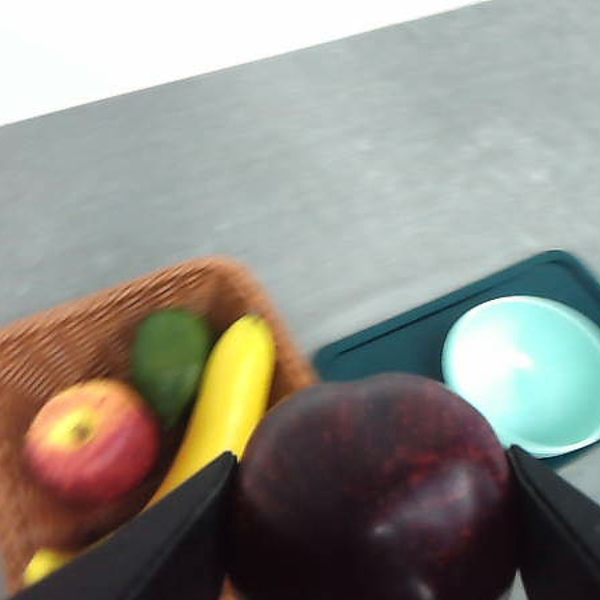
- How far does the plum seen at (376, 507) sit from the green fruit seen at (171, 358)? I need it in centimeters.
= 32.1
- Which lies at a shorter distance from the camera: the basket or the plum?
= plum
- Need to know how long the green fruit is before moving on. I need it in centimeters.
= 6.9
- Width across the green fruit, please. I need it in centimeters.
= 4.7
